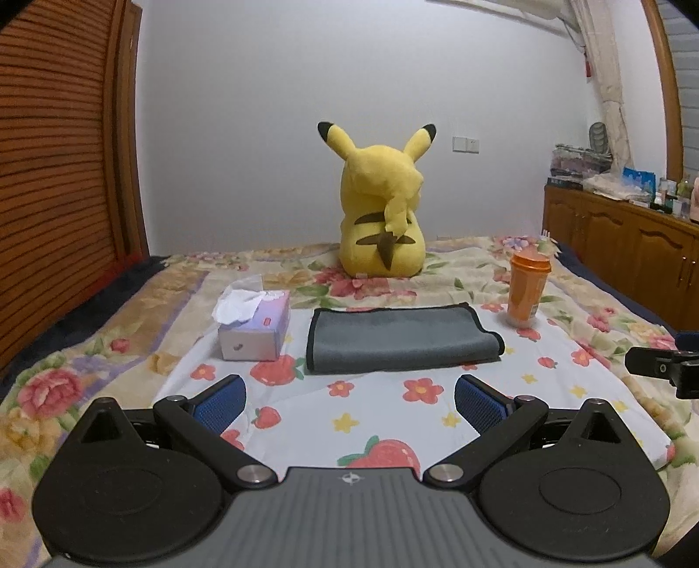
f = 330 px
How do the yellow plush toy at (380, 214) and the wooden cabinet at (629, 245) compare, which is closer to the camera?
The yellow plush toy.
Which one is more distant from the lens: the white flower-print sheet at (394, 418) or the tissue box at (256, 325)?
The tissue box.
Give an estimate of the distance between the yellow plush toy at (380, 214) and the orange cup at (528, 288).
Around 0.43 meters.
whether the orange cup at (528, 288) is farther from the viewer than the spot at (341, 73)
No.
